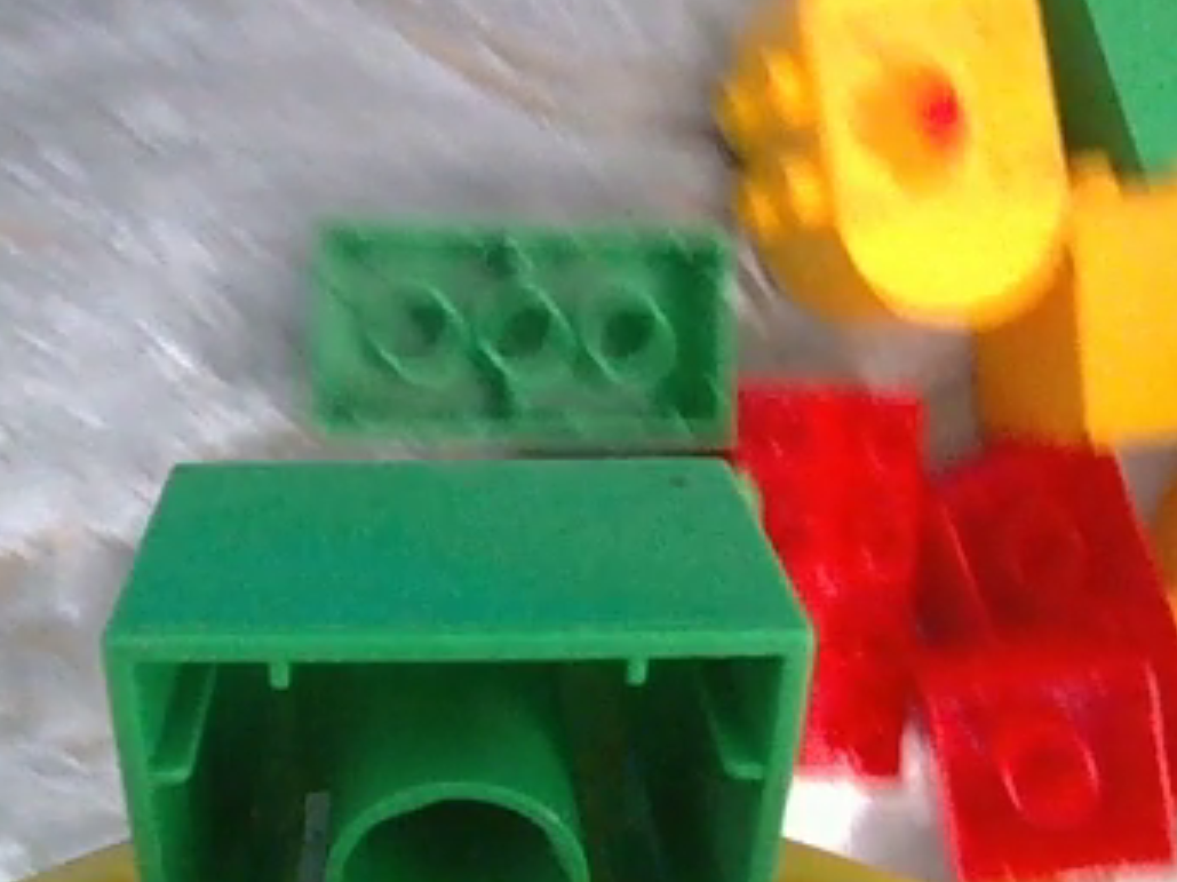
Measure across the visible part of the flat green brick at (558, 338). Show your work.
Actual size ≈ 6.5 cm
Edge pixels: (306, 335), (732, 341)
Size in pixels = √((732 − 306)² + (341 − 335)²) = 426 px
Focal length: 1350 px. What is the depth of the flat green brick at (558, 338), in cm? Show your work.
Depth = focal length × actual size ÷ size in pixels = 1350 × 6.5 ÷ 426 = 20.6 cm
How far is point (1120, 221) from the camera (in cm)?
20.7
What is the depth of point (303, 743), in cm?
8.7
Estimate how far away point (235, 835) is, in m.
0.079
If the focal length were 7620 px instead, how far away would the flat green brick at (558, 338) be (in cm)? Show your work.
Depth = focal length × actual size ÷ size in pixels = 7620 × 6.5 ÷ 426 = 116.3 cm
